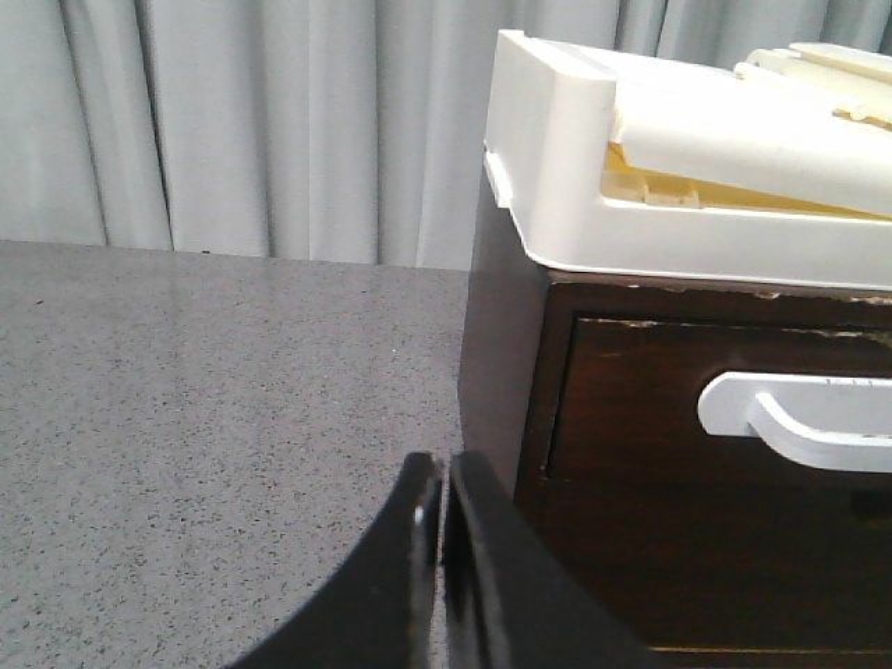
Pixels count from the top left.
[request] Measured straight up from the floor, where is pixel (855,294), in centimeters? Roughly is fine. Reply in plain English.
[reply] It's 21 cm up.
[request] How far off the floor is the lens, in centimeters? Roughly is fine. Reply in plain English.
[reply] It's 31 cm up.
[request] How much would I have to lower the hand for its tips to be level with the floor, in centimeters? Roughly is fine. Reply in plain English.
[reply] The drop is 23 cm.
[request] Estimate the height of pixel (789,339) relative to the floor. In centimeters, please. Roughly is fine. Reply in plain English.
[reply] It's 19 cm up.
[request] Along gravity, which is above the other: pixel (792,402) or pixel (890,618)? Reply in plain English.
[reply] Pixel (792,402) is higher.
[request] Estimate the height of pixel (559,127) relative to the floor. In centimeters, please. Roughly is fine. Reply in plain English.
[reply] It's 27 cm up.
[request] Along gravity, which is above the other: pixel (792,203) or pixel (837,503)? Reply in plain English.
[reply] It's pixel (792,203).
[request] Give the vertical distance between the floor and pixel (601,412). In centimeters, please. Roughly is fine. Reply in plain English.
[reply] It's 15 cm up.
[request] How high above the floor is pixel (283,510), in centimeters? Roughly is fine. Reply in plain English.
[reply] Its height is 0 cm.
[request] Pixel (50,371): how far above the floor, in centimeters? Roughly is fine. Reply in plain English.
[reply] Its height is 0 cm.
